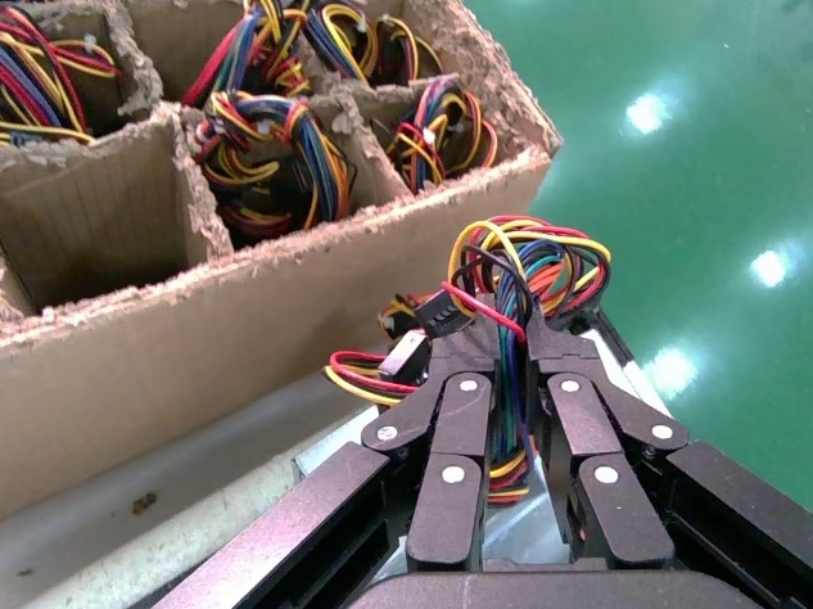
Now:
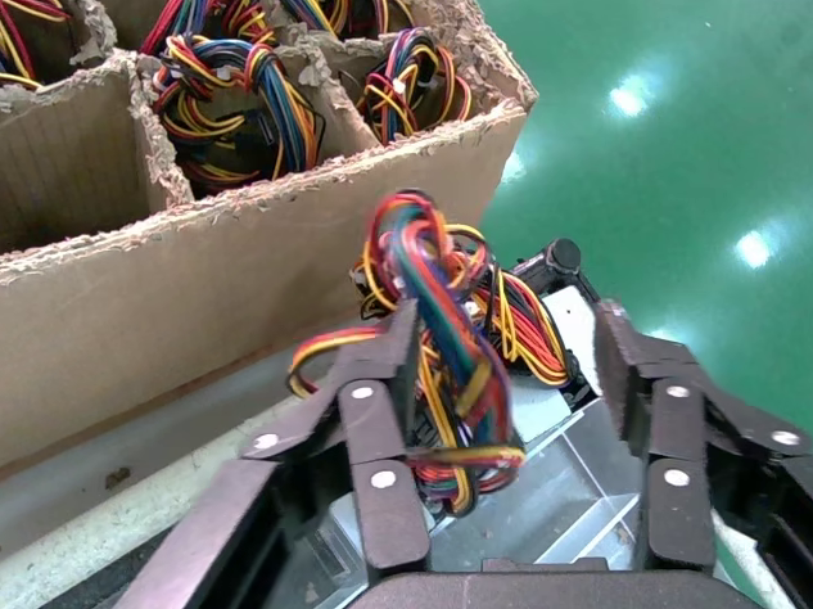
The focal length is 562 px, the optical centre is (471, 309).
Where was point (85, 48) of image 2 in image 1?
[132, 99]
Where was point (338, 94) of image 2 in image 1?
[369, 142]
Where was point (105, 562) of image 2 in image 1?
[139, 597]
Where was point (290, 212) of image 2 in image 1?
[324, 262]
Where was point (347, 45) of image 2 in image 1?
[378, 93]
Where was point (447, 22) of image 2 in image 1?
[475, 69]
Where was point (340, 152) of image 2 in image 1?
[371, 199]
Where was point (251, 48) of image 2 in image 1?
[290, 106]
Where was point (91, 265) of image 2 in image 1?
[139, 318]
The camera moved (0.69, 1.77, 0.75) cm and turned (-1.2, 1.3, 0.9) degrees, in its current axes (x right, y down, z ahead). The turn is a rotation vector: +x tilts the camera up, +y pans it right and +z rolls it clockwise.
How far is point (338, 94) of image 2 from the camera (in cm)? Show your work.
Same point in image 1: (369, 142)
Lens distortion: small
With the camera's turn undone = (369, 142) rotated by (1.2, -1.3, -0.9) degrees = (352, 130)
Shift in y = 130 - 94 = 36 px
Pixels from centre = 130 - 309 = -179 px
Depth = (focal length · move down - pixels from centre · move ahead) / shift = (562 · 1.77 - (-179) · 0.75) / 36 = (994.74 - (-134.25)) / 36 = 1128.99 / 36 = 31.4 cm
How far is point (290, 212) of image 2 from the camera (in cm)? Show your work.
Same point in image 1: (324, 262)
Lens distortion: small
With the camera's turn undone = (324, 262) rotated by (1.2, -1.3, -0.9) degrees = (309, 252)
Shift in y = 252 - 212 = 40 px
Pixels from centre = 252 - 309 = -57 px
Depth = (focal length · move down - pixels from centre · move ahead) / shift = (562 · 1.77 - (-57) · 0.75) / 40 = (994.74 - (-42.75)) / 40 = 1037.49 / 40 = 25.9 cm
